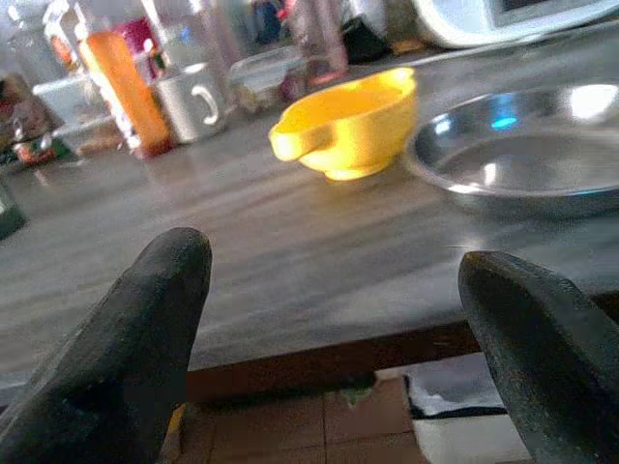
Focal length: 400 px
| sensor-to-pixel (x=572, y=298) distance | 7.0 cm. |
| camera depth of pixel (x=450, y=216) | 22.8 cm. |
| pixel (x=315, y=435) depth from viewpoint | 87.9 cm. |
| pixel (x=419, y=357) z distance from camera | 17.7 cm. |
